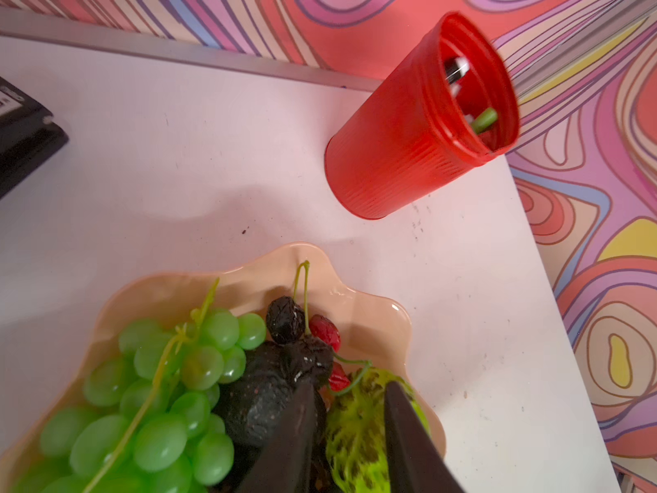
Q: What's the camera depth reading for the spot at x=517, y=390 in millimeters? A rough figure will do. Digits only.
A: 378
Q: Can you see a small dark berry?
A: yes
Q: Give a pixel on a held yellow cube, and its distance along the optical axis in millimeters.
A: no held yellow cube in this image
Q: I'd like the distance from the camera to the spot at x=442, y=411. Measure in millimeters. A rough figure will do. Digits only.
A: 304
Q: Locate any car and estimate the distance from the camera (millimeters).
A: not in frame
